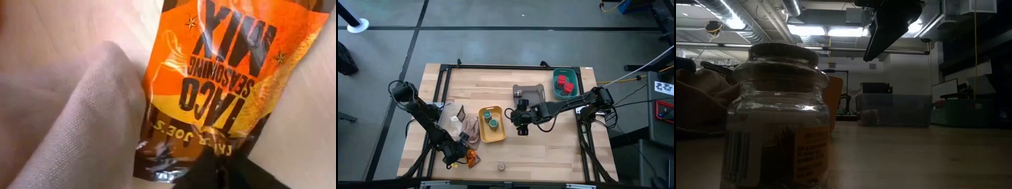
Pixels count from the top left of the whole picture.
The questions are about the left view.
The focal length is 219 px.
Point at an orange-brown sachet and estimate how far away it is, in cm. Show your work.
Position in the image: (240, 80)
Edges: (146, 71), (274, 105)
Apparent span = √((274 - 146)² + (105 - 71)²) = 132 px
True span ≈ 6.2 cm
Distance from the camera = focal length × true span / apparent span = 219 × 6.2 / 132 = 10.3 cm
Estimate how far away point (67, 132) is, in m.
0.079
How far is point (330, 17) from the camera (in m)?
0.101
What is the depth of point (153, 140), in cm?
10.4
